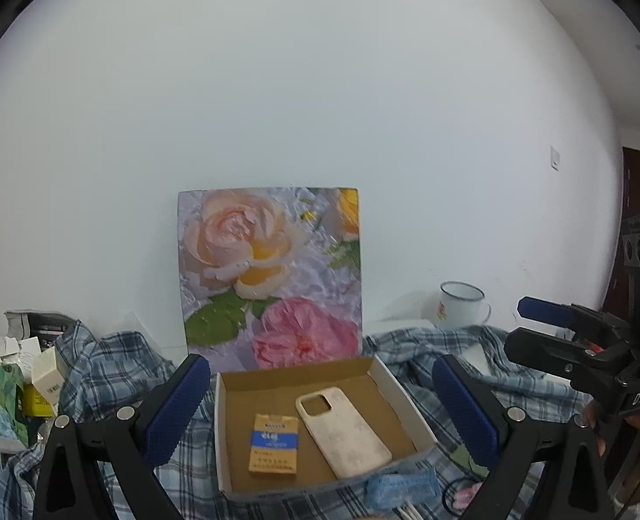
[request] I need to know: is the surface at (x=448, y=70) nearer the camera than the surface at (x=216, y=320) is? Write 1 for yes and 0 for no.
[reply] 0
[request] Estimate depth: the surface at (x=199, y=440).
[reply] About 25.8 cm from the camera.
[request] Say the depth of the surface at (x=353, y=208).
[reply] 45.2 cm or so.
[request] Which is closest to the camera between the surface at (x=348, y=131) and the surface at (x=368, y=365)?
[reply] The surface at (x=368, y=365), I think.
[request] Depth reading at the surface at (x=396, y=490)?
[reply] 18.3 cm or so.
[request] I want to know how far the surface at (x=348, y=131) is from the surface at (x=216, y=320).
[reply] Roughly 41.3 cm.
